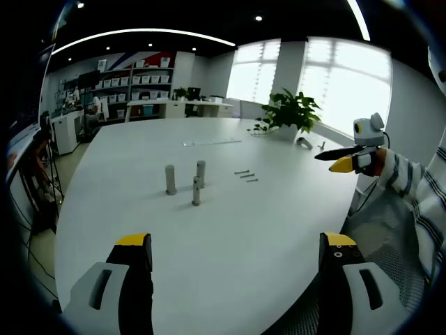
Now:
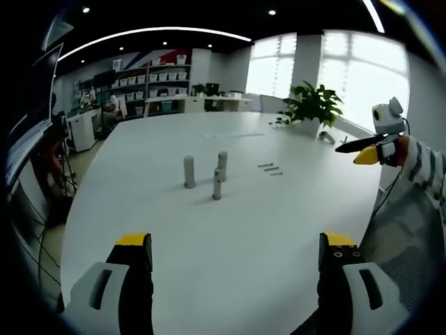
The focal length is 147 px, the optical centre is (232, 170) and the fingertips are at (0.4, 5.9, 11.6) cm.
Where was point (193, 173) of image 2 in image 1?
[174, 181]
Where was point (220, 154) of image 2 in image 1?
[198, 163]
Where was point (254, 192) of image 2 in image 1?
[232, 198]
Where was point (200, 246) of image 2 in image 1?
[183, 249]
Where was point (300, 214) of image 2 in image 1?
[278, 218]
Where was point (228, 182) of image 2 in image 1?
[206, 189]
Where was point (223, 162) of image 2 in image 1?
[201, 170]
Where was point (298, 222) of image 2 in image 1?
[277, 226]
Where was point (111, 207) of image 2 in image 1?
[98, 213]
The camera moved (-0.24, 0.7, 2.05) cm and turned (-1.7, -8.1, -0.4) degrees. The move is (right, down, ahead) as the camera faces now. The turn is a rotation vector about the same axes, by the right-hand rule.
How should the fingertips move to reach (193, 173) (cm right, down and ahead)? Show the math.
Same point in image 1: (174, 181)
Lens distortion: small
Corrected for the turn = (174, 181) rotated by (1.7, 8.1, 0.4) degrees = (197, 176)
Shift in x = 197 - 193 = 4 px, too small to triangulate
Depth ≈ 29.0 cm
Right of the camera = (x - centre x) × depth / focal length = (193 - 232) × 29.0 / 147 = -7.7 cm
Down from the camera = (y - centre y) × depth / focal length = (173 - 170) × 29.0 / 147 = 0.6 cm
From the fingertips = (right, down, depth) - fingertips = (-7.7, 0.6, 29.0) - (0.4, 5.9, 11.6) = (-8.1, -5.3, 17.4) cm
Between the fingers? no
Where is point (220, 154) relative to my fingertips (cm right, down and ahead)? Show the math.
Same point in image 1: (198, 163)
Lens distortion: small
Corrected for the turn = (198, 163) rotated by (1.7, 8.1, 0.4) degrees = (219, 159)
Shift in y = 159 - 154 = 5 px, too small to triangulate
Depth ≈ 29.9 cm
Right of the camera = (x - centre x) × depth / focal length = (220 - 232) × 29.9 / 147 = -2.4 cm
Down from the camera = (y - centre y) × depth / focal length = (154 - 170) × 29.9 / 147 = -3.3 cm
From the fingertips = (right, down, depth) - fingertips = (-2.4, -3.3, 29.9) - (0.4, 5.9, 11.6) = (-2.8, -9.2, 18.3) cm
Between the fingers? no
